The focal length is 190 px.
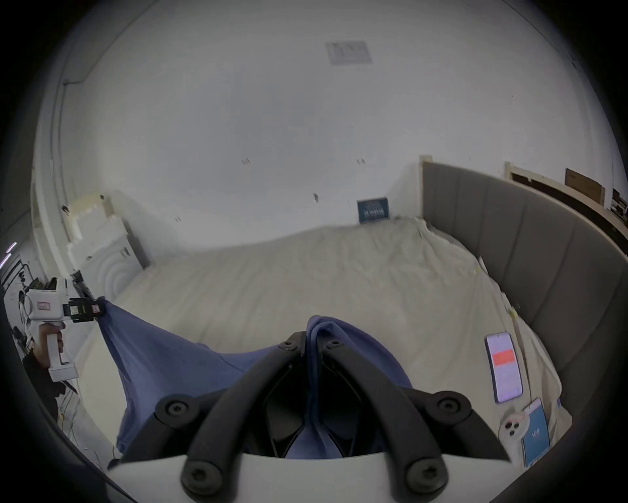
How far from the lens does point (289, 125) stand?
0.806 m

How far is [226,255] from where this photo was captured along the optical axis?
0.979m

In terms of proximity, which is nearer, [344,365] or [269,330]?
[344,365]

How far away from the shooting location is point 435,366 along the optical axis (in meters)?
0.282

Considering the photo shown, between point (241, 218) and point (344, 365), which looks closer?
point (344, 365)

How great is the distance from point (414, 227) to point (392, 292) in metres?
0.441

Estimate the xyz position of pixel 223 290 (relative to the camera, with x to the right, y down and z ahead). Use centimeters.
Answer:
(-35.9, 15.2, 67.2)

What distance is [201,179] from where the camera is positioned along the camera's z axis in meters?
0.943

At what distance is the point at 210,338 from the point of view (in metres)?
0.465

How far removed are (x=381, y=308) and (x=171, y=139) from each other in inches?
56.25

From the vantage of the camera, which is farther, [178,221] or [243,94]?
[178,221]

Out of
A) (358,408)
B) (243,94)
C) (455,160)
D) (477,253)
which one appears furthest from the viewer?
(455,160)

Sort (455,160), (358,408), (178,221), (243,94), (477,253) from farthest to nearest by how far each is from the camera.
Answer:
(178,221), (455,160), (243,94), (477,253), (358,408)

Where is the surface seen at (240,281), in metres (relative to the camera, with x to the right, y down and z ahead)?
(-0.298, 0.119, 0.710)

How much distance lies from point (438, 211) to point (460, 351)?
623mm

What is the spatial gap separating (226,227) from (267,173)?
432 mm

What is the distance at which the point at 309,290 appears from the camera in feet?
1.929

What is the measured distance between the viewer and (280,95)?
0.723 metres

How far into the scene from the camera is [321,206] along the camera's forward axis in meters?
1.013

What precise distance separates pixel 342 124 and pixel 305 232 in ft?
2.028

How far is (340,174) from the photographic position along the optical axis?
92.4 cm

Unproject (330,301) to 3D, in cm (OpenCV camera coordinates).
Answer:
(4.8, 14.3, 52.9)

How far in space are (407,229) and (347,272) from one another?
0.392m
